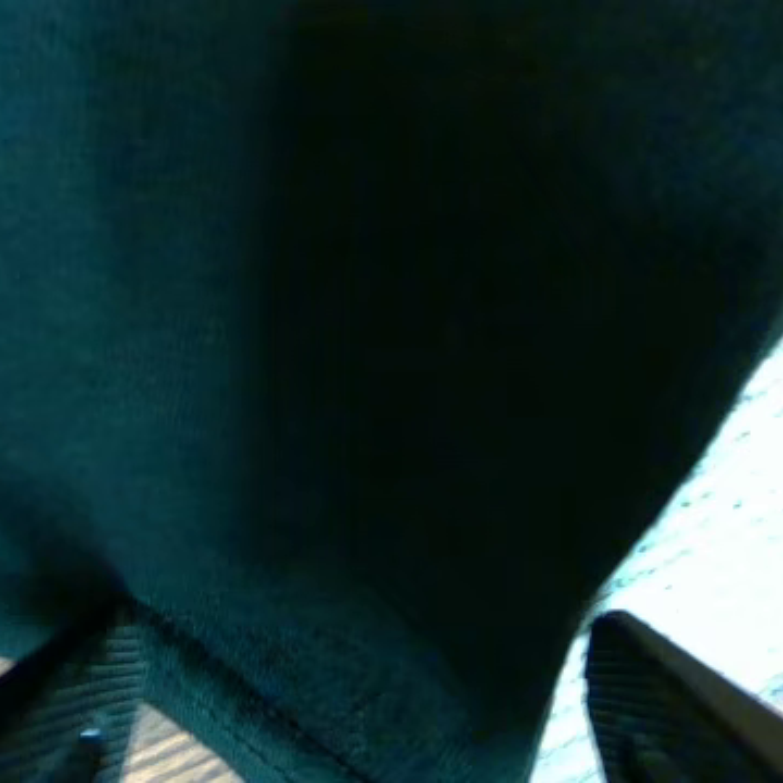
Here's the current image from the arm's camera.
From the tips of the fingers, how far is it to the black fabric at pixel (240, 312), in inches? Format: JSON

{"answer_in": 1.9}

